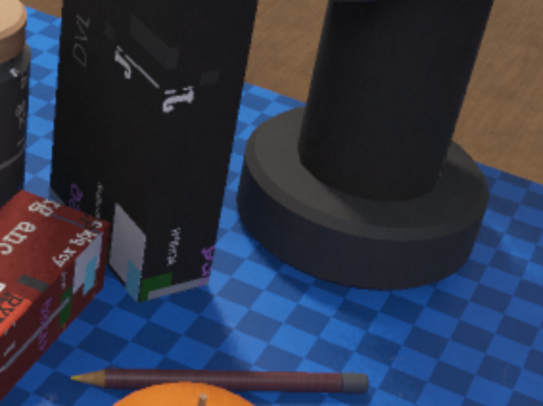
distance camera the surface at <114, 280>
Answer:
52.0 cm.
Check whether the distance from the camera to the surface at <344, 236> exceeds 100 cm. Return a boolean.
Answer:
False
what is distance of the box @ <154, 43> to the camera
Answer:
45.1 cm.
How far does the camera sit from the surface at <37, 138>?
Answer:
60.6 cm.
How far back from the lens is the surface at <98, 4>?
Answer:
48.3 cm.
